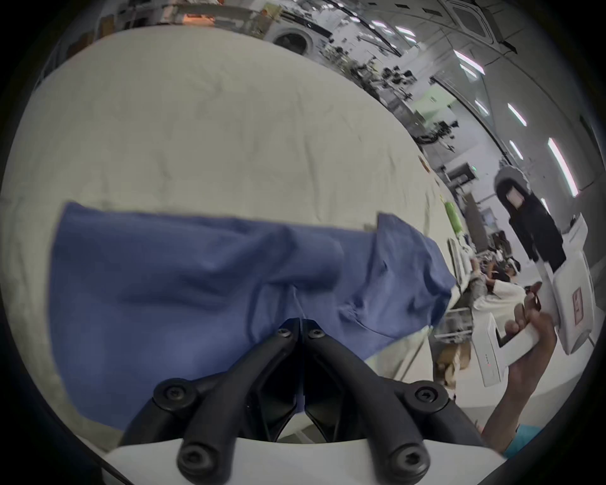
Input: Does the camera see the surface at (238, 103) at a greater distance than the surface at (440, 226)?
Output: No
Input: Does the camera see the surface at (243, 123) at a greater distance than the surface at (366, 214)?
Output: No
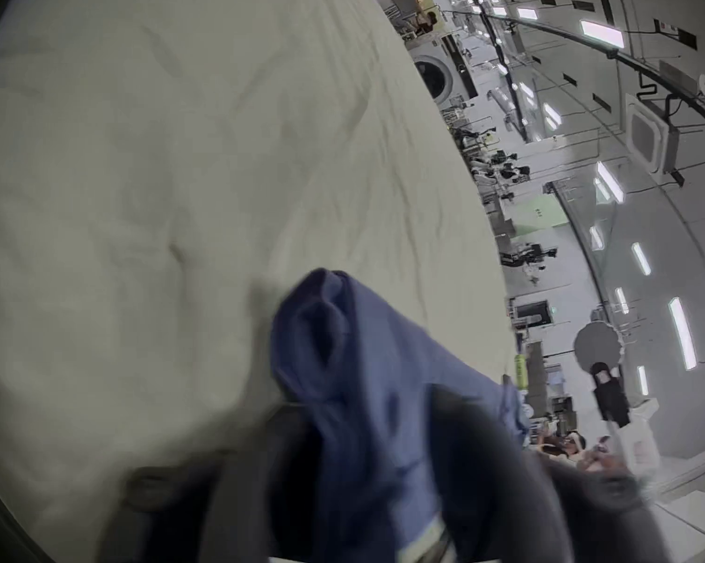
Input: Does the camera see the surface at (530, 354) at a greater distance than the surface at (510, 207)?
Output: No
